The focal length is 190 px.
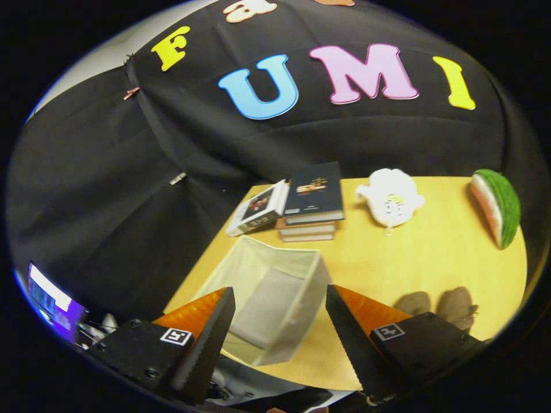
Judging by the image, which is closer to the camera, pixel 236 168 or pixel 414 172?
pixel 414 172

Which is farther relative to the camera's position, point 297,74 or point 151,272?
point 151,272

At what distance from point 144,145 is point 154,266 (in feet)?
2.551

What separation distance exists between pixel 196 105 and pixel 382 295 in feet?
3.552

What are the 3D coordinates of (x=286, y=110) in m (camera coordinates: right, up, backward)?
(0.042, 0.444, -0.666)

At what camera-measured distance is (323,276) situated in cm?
32.5

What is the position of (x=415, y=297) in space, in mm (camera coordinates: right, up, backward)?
(295, -216, -267)

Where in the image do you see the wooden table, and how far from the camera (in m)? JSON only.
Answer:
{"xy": [425, 252], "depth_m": 0.348}

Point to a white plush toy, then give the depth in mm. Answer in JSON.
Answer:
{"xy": [391, 195], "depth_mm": 430}

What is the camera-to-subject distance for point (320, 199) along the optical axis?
0.497m

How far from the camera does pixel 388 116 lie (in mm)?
537

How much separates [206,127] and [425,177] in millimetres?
983

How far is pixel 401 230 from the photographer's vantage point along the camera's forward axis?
435 millimetres

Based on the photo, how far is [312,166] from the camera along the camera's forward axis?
69.2cm

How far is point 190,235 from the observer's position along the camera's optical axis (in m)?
1.010

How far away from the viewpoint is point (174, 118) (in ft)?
2.592

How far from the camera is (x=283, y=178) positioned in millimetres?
897

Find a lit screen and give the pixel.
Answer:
[51,297]

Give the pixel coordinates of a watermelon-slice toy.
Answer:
[496,207]

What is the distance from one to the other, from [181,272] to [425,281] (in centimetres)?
110.2

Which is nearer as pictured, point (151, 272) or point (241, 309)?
point (241, 309)

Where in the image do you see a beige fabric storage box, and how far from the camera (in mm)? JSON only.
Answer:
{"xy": [311, 273], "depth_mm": 273}
